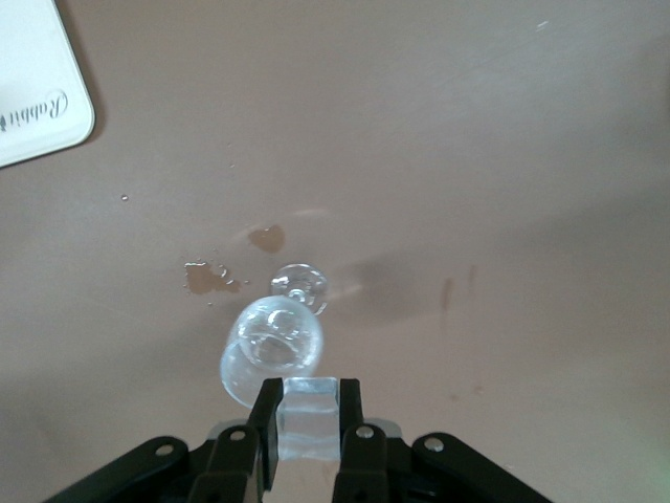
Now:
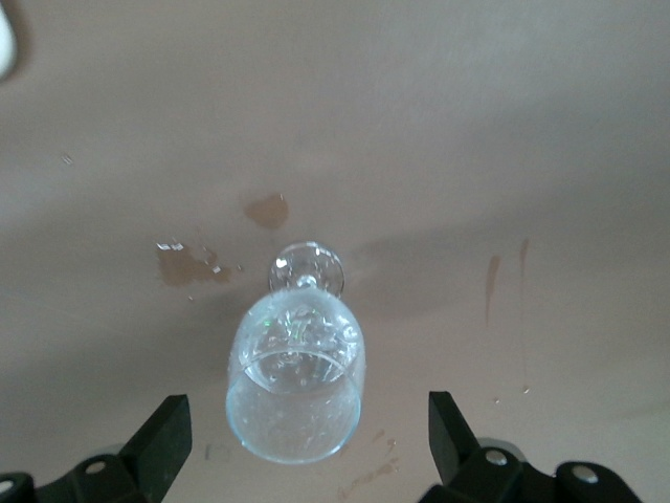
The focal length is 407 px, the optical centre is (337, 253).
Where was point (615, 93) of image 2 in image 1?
[541, 153]
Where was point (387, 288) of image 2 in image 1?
[362, 301]
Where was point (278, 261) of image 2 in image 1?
[276, 277]
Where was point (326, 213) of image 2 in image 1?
[313, 241]
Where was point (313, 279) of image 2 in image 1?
[302, 291]
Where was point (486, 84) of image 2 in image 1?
[437, 145]
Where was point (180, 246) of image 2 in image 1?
[203, 263]
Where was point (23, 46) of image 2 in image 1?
[98, 117]
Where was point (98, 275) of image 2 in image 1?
[142, 283]
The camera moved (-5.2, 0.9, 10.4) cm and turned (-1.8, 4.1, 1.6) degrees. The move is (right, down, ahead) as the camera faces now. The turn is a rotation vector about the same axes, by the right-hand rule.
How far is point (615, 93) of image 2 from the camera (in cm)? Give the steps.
Match in image 1: (541, 153)
Lens distortion: small
Without the rotation = (541, 153) rotated by (1.8, -4.1, -1.6) degrees = (504, 138)
Parallax in x = 504 − 615 = -111 px
Pixels from centre = 504 − 337 = 167 px
Depth = (focal length × move right − pixels from centre × move ahead) ÷ parallax = (407 × (-5.2) − 167 × 10.4) ÷ (-111) = (-2116.4 − 1736.8) ÷ (-111) = -3853.2 ÷ (-111) = 34.7 cm
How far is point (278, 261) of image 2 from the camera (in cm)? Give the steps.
Match in image 1: (276, 277)
Lens distortion: small
Without the rotation = (276, 277) rotated by (1.8, -4.1, -1.6) degrees = (246, 267)
Parallax in x = 246 − 278 = -32 px
Pixels from centre = 246 − 337 = -91 px
Depth = (focal length × move right − pixels from centre × move ahead) ÷ parallax = (407 × (-5.2) − (-91) × 10.4) ÷ (-32) = (-2116.4 − (-946.4)) ÷ (-32) = -1170 ÷ (-32) = 36.6 cm
